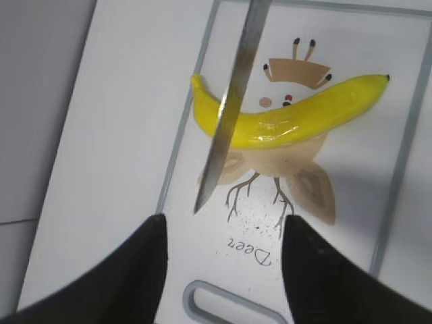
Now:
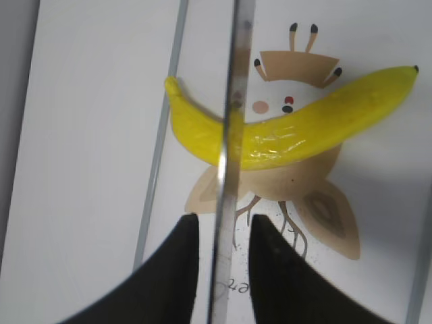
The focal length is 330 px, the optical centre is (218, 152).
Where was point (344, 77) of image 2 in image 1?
[332, 82]
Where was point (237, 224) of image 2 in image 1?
[239, 194]
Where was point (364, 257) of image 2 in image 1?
[339, 223]
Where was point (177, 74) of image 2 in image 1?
[200, 72]
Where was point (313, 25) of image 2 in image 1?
[312, 40]
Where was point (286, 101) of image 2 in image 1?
[286, 98]
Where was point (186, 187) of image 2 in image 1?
[201, 162]
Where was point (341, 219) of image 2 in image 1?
[322, 193]
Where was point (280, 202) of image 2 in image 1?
[275, 178]
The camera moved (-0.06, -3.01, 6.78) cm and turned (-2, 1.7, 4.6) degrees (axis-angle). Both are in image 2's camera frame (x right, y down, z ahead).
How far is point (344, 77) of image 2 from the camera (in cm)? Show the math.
Match in image 1: (332, 82)
Lens distortion: small
With the camera's turn undone = (332, 82) rotated by (2, -1.7, -4.6) degrees = (316, 62)
Disparity in x = 316 - 344 = -28 px
Pixels from centre = 316 - 218 = 98 px
Depth = (focal length * move right - pixels from centre * move ahead) / disparity = (330 * (-0.06) - 98 * 6.78) / (-28) = (-19.8 - 664.44) / (-28) = -684.24 / (-28) = 24.4 cm
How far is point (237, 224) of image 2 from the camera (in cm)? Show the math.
Match in image 1: (239, 194)
Lens distortion: small
With the camera's turn undone = (239, 194) rotated by (2, -1.7, -4.6) degrees = (232, 181)
Disparity in y = 181 - 224 = -43 px
Pixels from centre = 181 - 152 = 29 px
Depth = (focal length * move down - pixels from centre * move ahead) / disparity = (330 * (-3.01) - 29 * 6.78) / (-43) = (-993.3 - 196.62) / (-43) = -1189.92 / (-43) = 27.7 cm
